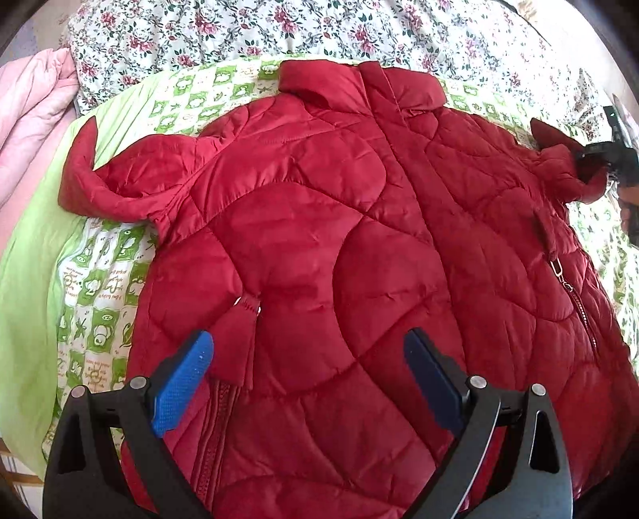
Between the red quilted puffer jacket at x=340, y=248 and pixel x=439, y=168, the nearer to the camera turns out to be the red quilted puffer jacket at x=340, y=248.
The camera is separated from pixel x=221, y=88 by 32.6 cm.
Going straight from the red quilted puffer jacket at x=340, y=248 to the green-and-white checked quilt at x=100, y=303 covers 22.7 cm.
